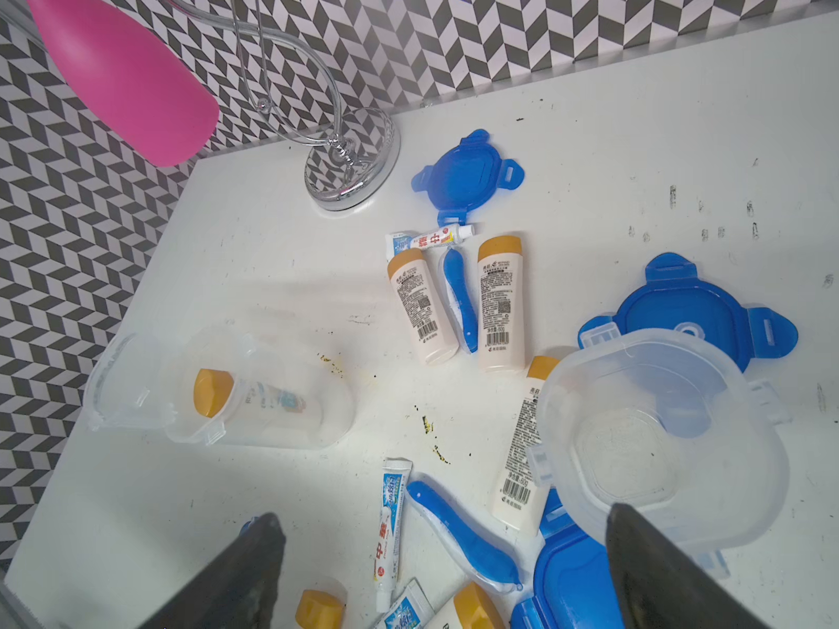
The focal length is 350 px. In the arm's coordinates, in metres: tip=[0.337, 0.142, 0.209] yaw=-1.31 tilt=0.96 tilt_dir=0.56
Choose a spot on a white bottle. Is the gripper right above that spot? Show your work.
White bottle: at (267, 401)
Where the gripper would land: (524, 517)
Error right in the picture ≈ -0.158 m
Error up in the picture ≈ 0.068 m
Picture right, in the arm's axes = (cos(yaw), sin(yaw)) = (cos(-1.31), sin(-1.31)) = (0.258, -0.966)
Picture up, in the arm's axes = (-sin(yaw), cos(yaw)) = (0.966, 0.258)
Move = error right · picture right + error up · picture up = -0.158 · (0.258, -0.966) + 0.068 · (0.966, 0.258) = (0.025, 0.170) m
Goal = tip + move = (0.337, 0.142) + (0.025, 0.170) = (0.362, 0.312) m
Distance to move = √(0.025² + 0.170²) = 0.172 m
Lined up (within 0.02 m)? 0.172 ≥ 0.02, so no
